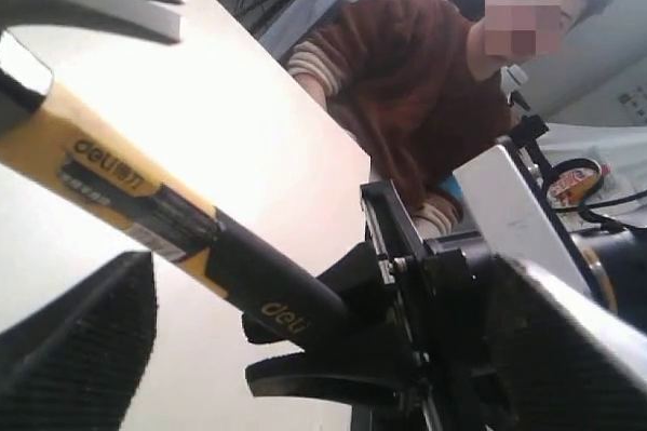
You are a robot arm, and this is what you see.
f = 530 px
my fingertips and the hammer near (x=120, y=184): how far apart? Looks like 7.2 centimeters.
